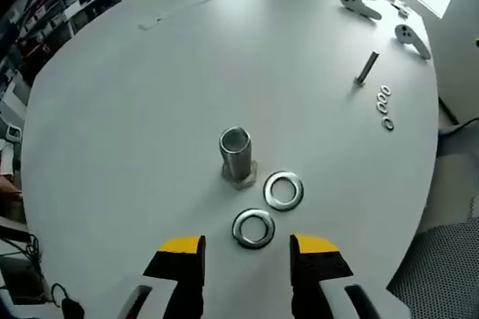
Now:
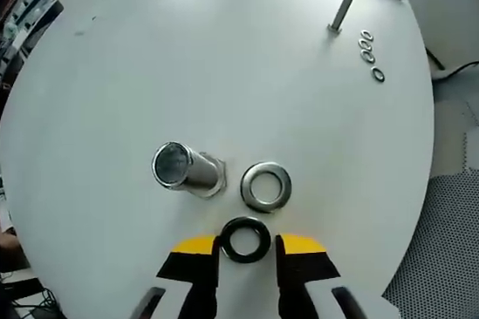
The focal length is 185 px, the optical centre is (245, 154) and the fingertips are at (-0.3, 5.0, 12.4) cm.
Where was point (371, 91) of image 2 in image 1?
[380, 137]
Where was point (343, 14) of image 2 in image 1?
[367, 70]
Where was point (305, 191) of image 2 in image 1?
[316, 201]
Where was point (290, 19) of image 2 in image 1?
[325, 67]
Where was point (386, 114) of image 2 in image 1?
[389, 157]
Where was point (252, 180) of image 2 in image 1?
[274, 183]
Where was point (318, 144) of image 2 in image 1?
[329, 167]
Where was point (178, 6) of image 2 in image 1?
[233, 33]
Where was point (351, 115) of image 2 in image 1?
[360, 152]
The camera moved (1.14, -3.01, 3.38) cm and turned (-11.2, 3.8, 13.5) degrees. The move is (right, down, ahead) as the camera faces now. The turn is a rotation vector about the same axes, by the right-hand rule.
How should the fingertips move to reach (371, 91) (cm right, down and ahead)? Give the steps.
Match in image 1: (380, 137)
Lens distortion: too large to triangulate
Depth ≈ 14.6 cm
Right of the camera ≈ 12.5 cm
Down from the camera ≈ -6.3 cm
Offset = (right, down, depth) - fingertips = (12.5, -6.3, 14.6) - (-0.3, 5.0, 12.4) = (12.8, -11.3, 2.2) cm
Between the fingers? no
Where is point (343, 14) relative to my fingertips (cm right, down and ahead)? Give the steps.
Match in image 1: (367, 70)
Lens distortion: too large to triangulate
Depth ≈ 13.2 cm
Right of the camera ≈ 10.3 cm
Down from the camera ≈ -14.8 cm
Offset = (right, down, depth) - fingertips = (10.3, -14.8, 13.2) - (-0.3, 5.0, 12.4) = (10.6, -19.8, 0.8) cm
Between the fingers? no
